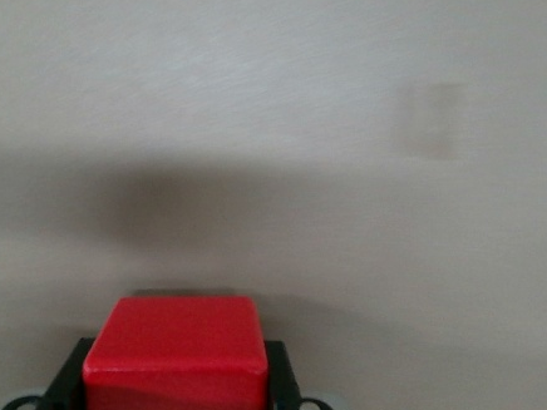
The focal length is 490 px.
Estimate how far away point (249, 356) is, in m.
0.135
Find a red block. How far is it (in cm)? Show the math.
Pixel: (175, 365)
Edge pixels: (85, 387), (266, 387)
Size in the image = 266 − 85 = 181 px
True size ≈ 4.8 cm
Depth = focal length × true size ÷ size in the image = 490 × 4.8 ÷ 181 = 13.0 cm
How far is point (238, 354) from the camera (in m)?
0.135
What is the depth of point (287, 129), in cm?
17.9
